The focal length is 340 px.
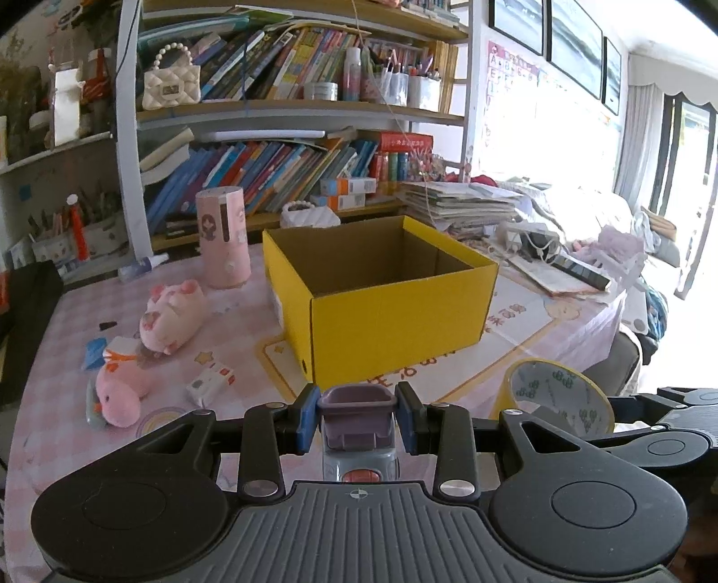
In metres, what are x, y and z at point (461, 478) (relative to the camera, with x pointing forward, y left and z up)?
(0.063, -0.022, -0.036)

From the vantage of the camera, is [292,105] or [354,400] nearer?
[354,400]

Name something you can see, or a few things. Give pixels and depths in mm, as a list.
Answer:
- pink cylinder [225, 238]: 510 mm
- small white packet [211, 381]: 342 mm

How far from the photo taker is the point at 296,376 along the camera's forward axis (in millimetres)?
382

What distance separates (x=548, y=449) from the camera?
75 millimetres

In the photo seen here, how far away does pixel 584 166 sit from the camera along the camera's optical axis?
2081 mm

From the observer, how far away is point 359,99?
30.65 inches

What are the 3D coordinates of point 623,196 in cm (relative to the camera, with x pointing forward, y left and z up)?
(269.9, -289.1, 124.9)

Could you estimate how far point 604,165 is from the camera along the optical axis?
7.650 feet

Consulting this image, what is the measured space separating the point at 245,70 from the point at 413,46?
550 mm

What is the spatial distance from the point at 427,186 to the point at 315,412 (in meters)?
0.803

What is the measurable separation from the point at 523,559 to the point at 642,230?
3.764 meters

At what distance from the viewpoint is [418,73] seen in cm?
75.8

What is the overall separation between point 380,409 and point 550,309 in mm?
549

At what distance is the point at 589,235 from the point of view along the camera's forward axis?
177.4 cm

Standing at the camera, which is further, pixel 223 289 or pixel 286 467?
pixel 223 289

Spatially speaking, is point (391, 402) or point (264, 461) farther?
point (391, 402)

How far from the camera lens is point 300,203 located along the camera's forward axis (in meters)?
0.829
